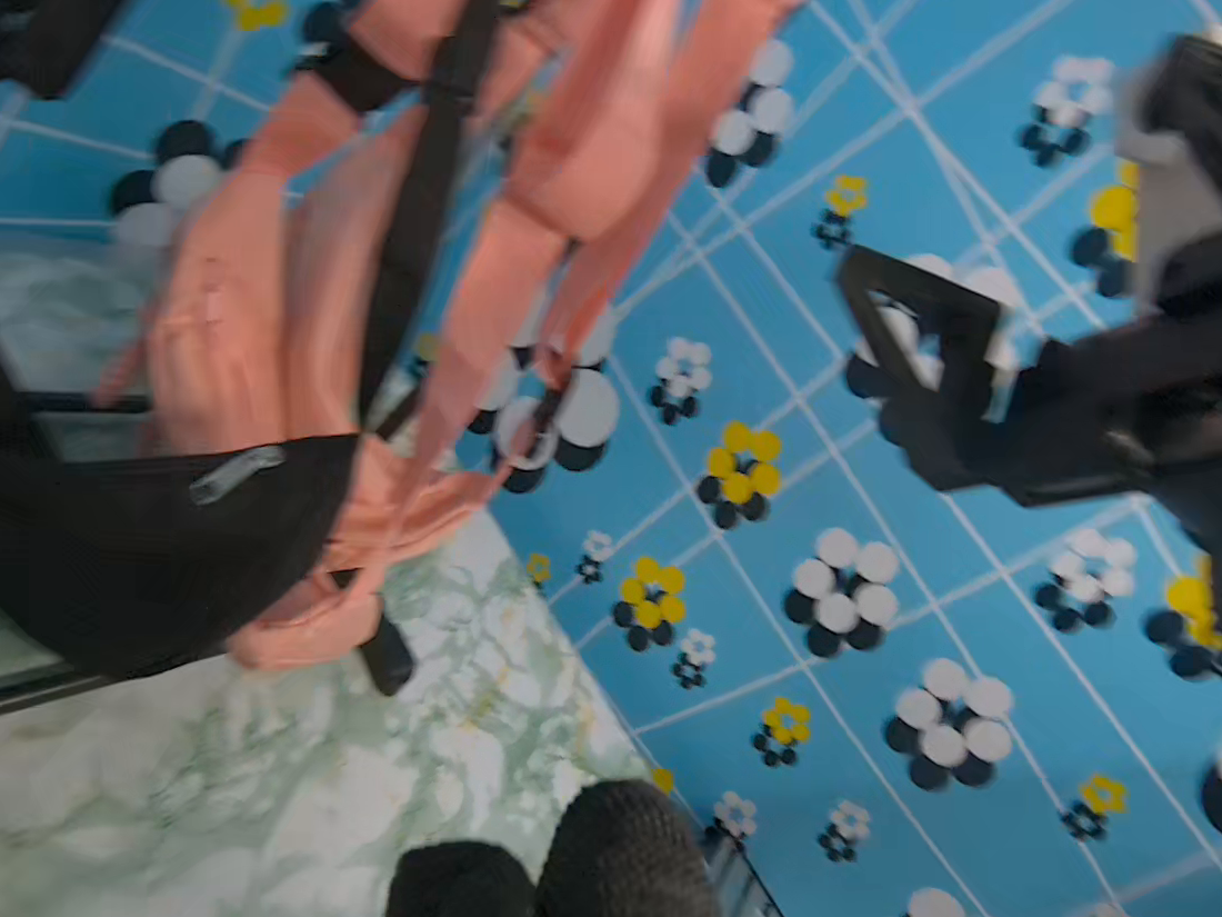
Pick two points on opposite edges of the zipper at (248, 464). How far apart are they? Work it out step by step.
True size ≈ 4.3 cm
Opposite edges: (192, 498), (279, 446)
Size in pixels = √((279 - 192)² + (498 - 446)²) = 101 px
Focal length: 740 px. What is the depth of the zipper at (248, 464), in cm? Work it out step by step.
Depth = focal length × true size / size in pixels = 740 × 4.3 / 101 = 31.5 cm
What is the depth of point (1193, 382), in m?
0.212
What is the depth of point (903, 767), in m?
0.704
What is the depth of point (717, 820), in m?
0.810
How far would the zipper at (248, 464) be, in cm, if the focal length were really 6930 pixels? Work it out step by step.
Depth = focal length × true size / size in pixels = 6930 × 4.3 / 101 = 295.0 cm
